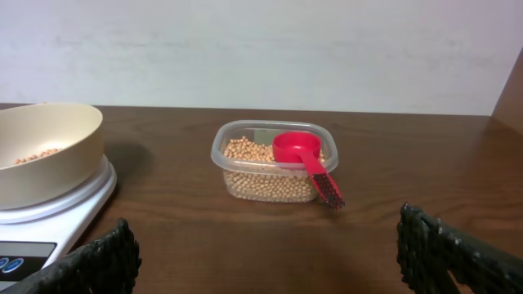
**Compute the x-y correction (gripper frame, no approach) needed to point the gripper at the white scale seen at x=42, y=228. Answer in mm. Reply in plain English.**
The in-plane displacement from the gripper axis to the white scale seen at x=42, y=228 amounts to 232 mm left and 126 mm down.

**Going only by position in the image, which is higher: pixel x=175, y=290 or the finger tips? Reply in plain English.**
In the image, the finger tips appear higher than pixel x=175, y=290.

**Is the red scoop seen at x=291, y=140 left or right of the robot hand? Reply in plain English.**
To reach the red scoop seen at x=291, y=140, the hand has to go right.

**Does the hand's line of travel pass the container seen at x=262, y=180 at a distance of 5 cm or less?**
No

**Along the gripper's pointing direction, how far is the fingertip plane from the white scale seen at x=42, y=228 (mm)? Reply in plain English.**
Ignoring sideways offset, the white scale seen at x=42, y=228 is ahead of the fingertips along the gripper's axis by 145 mm.

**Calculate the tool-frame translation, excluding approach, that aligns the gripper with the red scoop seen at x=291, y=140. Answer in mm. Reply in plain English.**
The in-plane displacement from the gripper axis to the red scoop seen at x=291, y=140 amounts to 43 mm right and 76 mm down.

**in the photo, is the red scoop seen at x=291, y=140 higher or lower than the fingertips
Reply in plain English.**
In the photo, the red scoop seen at x=291, y=140 appears higher than the fingertips.

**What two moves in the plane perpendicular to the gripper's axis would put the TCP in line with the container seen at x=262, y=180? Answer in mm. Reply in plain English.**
The alignment correction needed for the container seen at x=262, y=180 in the gripper's own frame is 3 mm right and 101 mm down.

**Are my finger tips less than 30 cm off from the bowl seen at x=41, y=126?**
No

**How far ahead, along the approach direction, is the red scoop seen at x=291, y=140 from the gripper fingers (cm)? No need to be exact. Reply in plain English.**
Moving straight along its axis, the tool tip reaches the level of the red scoop seen at x=291, y=140 after 27 cm.

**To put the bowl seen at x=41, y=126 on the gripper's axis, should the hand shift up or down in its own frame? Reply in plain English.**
To aim directly at the bowl seen at x=41, y=126, the end effector must shift, in its own frame, down.

